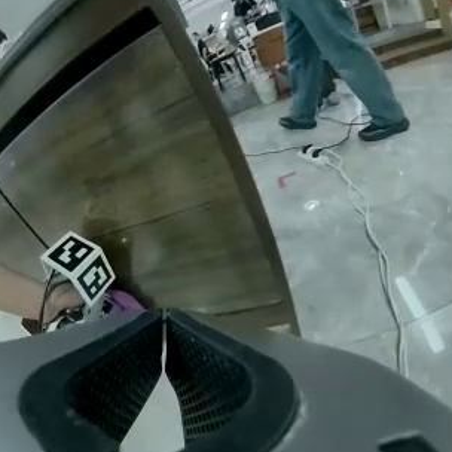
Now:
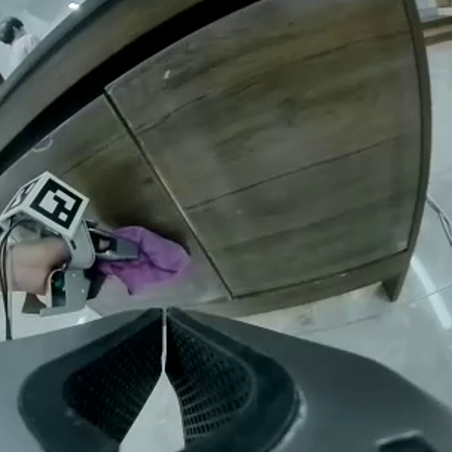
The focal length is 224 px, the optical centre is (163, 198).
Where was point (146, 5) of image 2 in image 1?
out of view
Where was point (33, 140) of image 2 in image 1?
out of view
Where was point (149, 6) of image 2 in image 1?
out of view
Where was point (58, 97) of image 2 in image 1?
out of view
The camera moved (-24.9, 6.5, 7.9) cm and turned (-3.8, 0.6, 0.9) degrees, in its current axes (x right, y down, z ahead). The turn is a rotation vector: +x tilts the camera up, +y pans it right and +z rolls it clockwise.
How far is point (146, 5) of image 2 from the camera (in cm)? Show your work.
In image 1: out of view, so can't triangulate
Depth: about 18.8 cm
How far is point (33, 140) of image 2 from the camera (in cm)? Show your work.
In image 1: out of view, so can't triangulate
Depth: about 30.4 cm
